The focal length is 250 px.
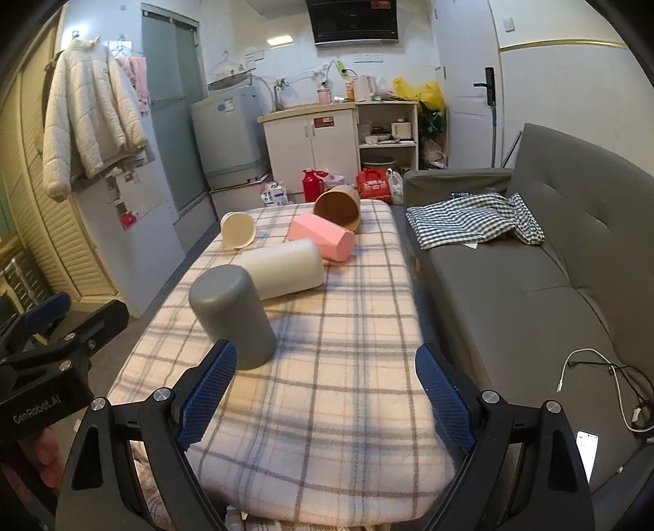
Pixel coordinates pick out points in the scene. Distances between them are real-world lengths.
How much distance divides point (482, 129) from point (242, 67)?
6.821ft

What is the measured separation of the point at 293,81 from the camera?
1739mm

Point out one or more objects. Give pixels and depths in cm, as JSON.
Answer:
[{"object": "checked cloth", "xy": [473, 221], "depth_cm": 79.2}, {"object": "grey sofa", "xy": [531, 278], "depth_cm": 57.5}]

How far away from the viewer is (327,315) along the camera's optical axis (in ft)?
1.029

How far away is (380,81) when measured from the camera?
1.553 metres

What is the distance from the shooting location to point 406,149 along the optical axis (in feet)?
6.180

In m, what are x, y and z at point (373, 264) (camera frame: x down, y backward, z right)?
(-0.016, -0.387, 0.072)

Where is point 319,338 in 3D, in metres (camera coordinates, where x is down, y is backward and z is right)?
(0.074, -0.286, -0.009)

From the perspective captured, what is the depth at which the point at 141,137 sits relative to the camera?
775 millimetres

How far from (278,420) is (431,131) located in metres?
2.179

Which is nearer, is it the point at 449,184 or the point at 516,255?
the point at 516,255

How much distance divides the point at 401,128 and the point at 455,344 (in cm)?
183.8

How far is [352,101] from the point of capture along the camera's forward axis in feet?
5.438

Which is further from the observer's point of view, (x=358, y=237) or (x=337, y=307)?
(x=358, y=237)

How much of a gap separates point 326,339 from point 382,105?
82.91 inches

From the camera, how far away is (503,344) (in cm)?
43.8

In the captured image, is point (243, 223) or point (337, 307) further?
point (243, 223)

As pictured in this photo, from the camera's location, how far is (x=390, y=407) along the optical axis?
8.10 inches
